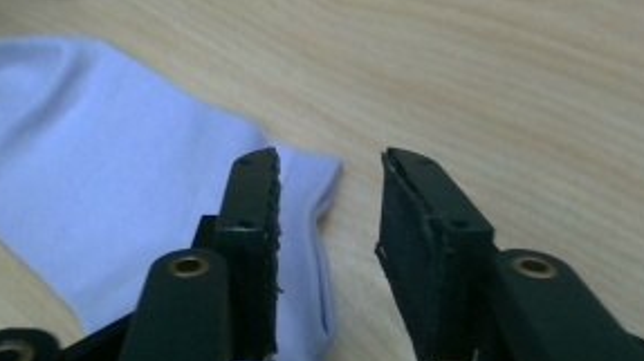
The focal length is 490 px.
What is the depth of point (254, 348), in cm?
7.7
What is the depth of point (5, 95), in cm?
19.5
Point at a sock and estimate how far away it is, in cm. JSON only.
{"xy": [86, 155], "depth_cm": 17.9}
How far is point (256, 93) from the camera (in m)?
0.185
